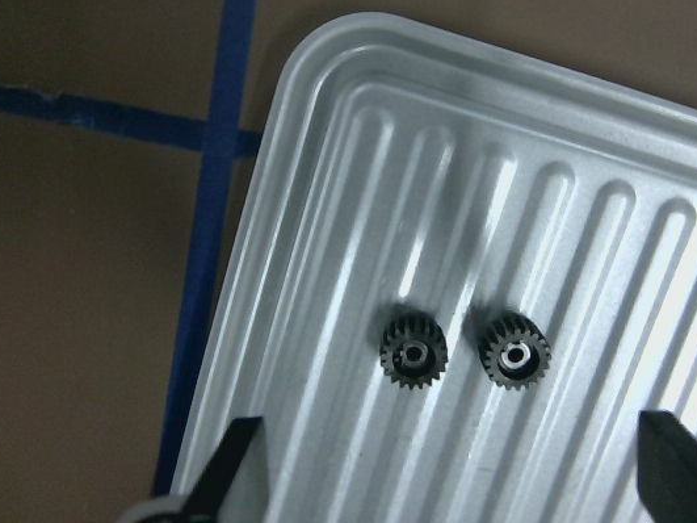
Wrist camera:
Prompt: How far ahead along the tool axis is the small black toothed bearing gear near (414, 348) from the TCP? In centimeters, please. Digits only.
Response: 3.7

